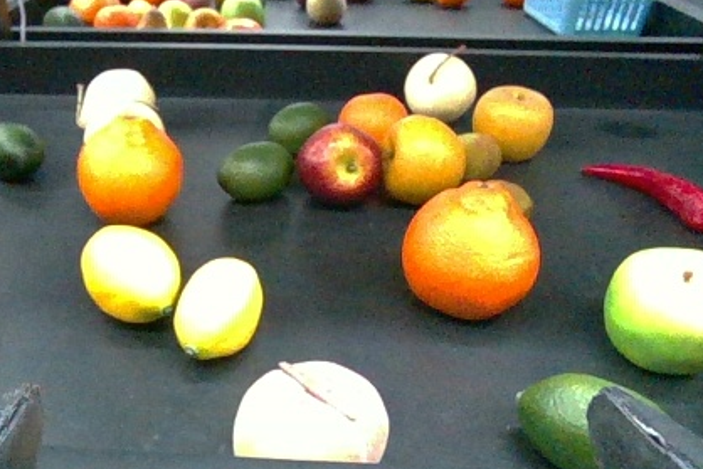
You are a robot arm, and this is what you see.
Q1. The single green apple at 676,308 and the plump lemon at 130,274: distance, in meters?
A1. I'd say 0.362 meters.

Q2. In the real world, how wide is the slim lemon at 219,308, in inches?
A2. Looks like 2.4 inches.

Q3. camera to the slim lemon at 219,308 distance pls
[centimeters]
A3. Looks like 45.4 centimeters.

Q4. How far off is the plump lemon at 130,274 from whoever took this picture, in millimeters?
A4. 482 millimeters, roughly.

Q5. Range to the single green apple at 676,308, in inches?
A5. Its depth is about 16.6 inches.

